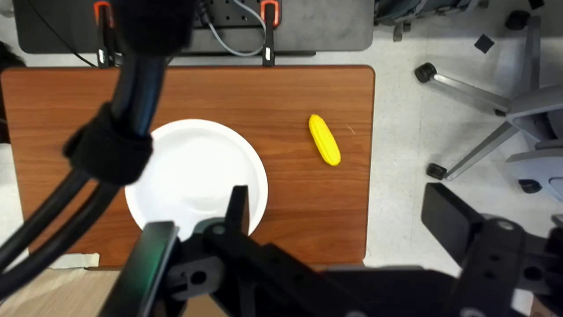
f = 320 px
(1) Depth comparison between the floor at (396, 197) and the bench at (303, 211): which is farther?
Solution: floor
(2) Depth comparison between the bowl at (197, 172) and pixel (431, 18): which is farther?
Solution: pixel (431, 18)
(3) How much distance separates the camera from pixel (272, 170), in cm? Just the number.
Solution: 54.4
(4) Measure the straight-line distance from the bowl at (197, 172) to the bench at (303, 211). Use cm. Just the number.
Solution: 19.1
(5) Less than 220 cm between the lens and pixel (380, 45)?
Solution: yes
